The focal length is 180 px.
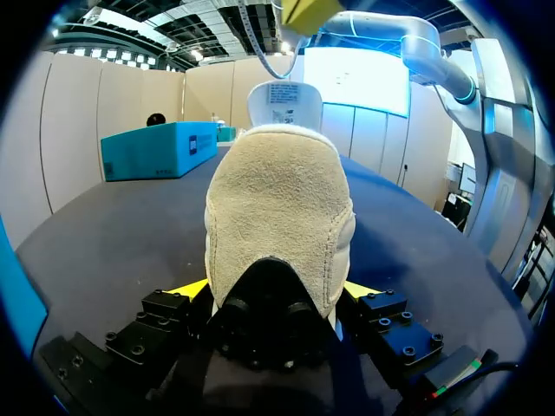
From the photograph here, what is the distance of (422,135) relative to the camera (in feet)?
5.49

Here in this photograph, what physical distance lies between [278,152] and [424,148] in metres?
2.72

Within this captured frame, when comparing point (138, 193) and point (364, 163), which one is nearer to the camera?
point (138, 193)

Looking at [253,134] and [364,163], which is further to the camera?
[364,163]

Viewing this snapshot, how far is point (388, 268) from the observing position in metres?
0.17

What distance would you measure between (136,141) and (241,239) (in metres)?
0.48

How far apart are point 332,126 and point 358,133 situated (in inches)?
12.81

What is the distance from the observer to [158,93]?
177.4 centimetres

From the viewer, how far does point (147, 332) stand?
1.77 inches

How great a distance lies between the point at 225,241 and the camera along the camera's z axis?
0.229ft

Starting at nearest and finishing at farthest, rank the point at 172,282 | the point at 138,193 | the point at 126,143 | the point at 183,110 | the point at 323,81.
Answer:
1. the point at 172,282
2. the point at 138,193
3. the point at 126,143
4. the point at 323,81
5. the point at 183,110

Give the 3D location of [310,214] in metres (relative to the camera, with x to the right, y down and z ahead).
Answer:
(0.013, 0.001, 0.068)

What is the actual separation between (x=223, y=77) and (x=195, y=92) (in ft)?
1.65

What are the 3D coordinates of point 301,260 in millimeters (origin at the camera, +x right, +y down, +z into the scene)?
(10, 18, 67)

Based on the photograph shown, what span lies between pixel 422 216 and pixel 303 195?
1.255 feet

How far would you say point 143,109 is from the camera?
1.68 meters

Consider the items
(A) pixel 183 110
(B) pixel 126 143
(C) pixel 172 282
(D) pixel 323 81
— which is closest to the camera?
(C) pixel 172 282

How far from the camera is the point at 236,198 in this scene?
70 mm

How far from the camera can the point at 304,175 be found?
0.219 feet

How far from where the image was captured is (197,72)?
197.6cm

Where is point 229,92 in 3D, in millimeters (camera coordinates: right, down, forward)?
(-633, -1641, 2060)

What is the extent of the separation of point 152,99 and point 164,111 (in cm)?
30.5

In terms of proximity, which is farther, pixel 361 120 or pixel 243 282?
pixel 361 120
